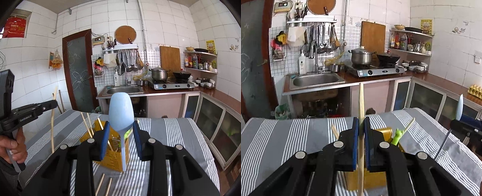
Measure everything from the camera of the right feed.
From the camera, how far is the point at (372,146)?
a) 0.078m
b) 0.026m
c) 0.045m
d) 0.137m
a
How much distance lies between the striped counter at (285,143) and the sink at (316,80), point to point?
a) 1.333m
b) 0.848m
b
Find the distance between the sink at (316,80) and the camera.
a) 1.145m
b) 1.709m
a
